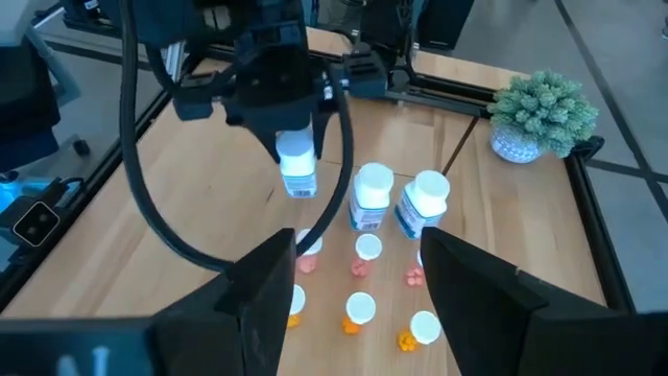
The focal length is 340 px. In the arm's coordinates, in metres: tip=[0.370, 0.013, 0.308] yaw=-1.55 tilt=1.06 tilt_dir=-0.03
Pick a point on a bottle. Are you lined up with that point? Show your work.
Bottle: pixel (297, 172)
Where the gripper would land if lowered vertically: below the image
Offset right in the image ≈ -0.033 m
Offset up in the image ≈ 0.181 m
Image right, in the arm's axes = (cos(yaw), sin(yaw)) = (cos(-1.55), sin(-1.55)) = (0.021, -1.000)
Image up, in the arm's axes = (-sin(yaw), cos(yaw)) = (1.000, 0.021)
Move = offset right × image right + offset up × image up = -0.033 × (0.021, -1.000) + 0.181 × (1.000, 0.021) = (0.180, 0.037) m
New position = tip + move = (0.370, 0.013) + (0.180, 0.037) = (0.550, 0.050) m
Length of the move = √(0.180² + 0.037²) = 0.184 m
Lined up (within 0.02 m)? 0.184 ≥ 0.02, so no
